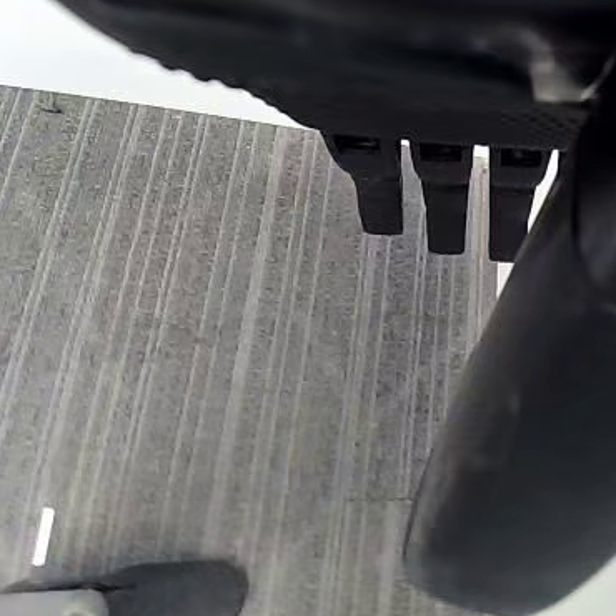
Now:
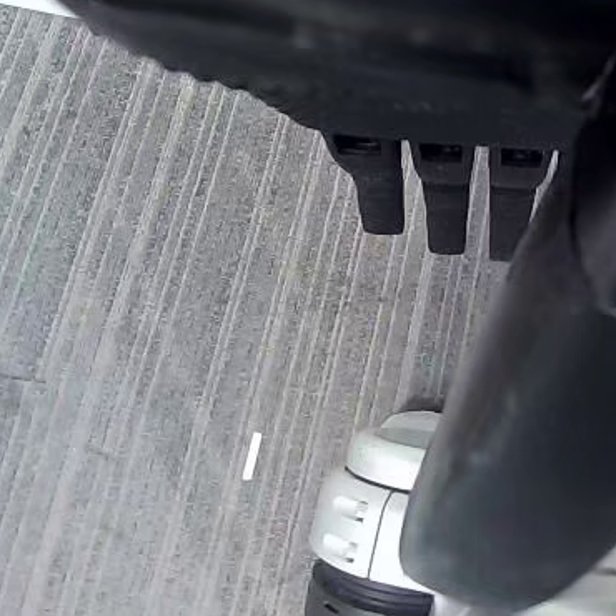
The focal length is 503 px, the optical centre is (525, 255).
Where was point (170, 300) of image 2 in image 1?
out of view
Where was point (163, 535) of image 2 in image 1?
out of view
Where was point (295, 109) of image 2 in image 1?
on the gripper
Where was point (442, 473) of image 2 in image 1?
on the gripper
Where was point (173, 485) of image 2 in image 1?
out of view
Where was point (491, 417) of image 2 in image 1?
on the gripper
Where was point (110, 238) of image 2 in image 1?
out of view
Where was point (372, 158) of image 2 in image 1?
on the gripper
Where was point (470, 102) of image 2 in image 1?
on the gripper
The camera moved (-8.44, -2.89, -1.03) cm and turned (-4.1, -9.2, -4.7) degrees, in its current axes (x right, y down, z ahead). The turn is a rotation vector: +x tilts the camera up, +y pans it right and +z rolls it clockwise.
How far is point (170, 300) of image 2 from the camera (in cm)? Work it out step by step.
In image 1: out of view, so can't triangulate
Depth by eye: about 56.4 cm
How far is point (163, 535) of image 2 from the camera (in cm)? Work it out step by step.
In image 1: out of view, so can't triangulate
Depth by eye: about 51.7 cm
